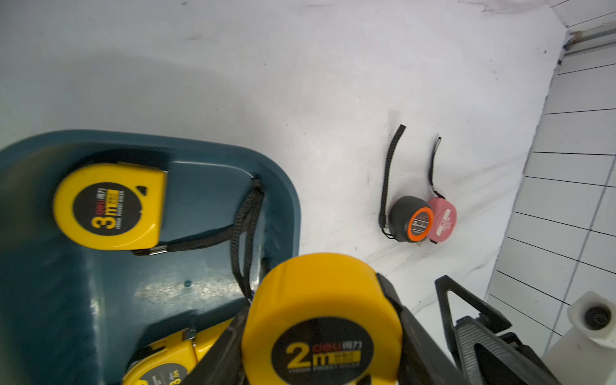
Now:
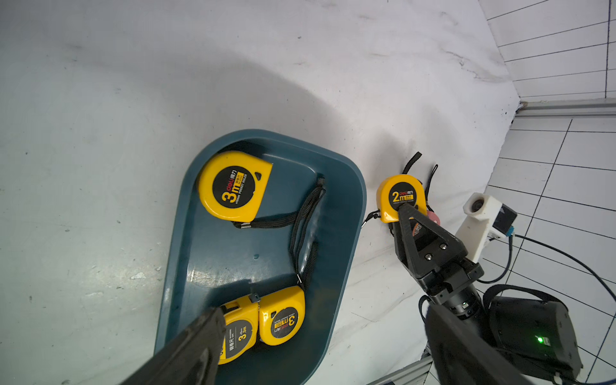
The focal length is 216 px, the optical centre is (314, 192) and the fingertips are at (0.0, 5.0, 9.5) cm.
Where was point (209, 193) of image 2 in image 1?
[72, 222]
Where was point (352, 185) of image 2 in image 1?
[282, 190]
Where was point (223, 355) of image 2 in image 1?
out of view
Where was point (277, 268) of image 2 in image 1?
[222, 293]
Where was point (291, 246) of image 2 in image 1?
[235, 265]
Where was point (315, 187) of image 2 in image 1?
[250, 191]
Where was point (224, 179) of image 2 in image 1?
[89, 201]
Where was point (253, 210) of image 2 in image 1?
[151, 233]
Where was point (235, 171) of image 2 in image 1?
[103, 190]
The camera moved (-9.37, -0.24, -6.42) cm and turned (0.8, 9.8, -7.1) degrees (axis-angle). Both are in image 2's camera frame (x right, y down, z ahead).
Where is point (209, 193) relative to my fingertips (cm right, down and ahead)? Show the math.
Match in image 1: (72, 222)
Lens distortion: small
Without the rotation = (72, 222) rotated by (-0.8, -9.8, 7.1) degrees = (-36, 193)
Shift in x = -36 - 209 = -245 px
Pixels from centre = -36 - 314 = -350 px
Depth = (focal length × move right - pixels from centre × move ahead) / shift = (216 × (-9.37) - (-350) × (-6.42)) / (-245) = (-2023.92 - 2247) / (-245) = -4270.92 / (-245) = 17.4 cm
Right of the camera = (x - centre x) × depth / focal length = (209 - 314) × 17.4 / 216 = -8.5 cm
Down from the camera = (y - centre y) × depth / focal length = (193 - 192) × 17.4 / 216 = 0.1 cm
From the fingertips = (right, down, depth) - fingertips = (-8.5, 0.1, 17.4) - (0.0, 5.0, 9.5) = (-8.5, -4.9, 7.9) cm
Would closing now pinch that exact spot? no
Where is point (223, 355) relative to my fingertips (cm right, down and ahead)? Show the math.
Match in image 1: out of view, so can't triangulate
Depth by eye ≈ 21.1 cm
Right of the camera ≈ -9.0 cm
Down from the camera ≈ 15.0 cm
From the fingertips = (right, down, depth) - fingertips = (-9.0, 15.0, 21.1) - (0.0, 5.0, 9.5) = (-9.0, 10.0, 11.6) cm
Would closing now pinch that exact spot? no
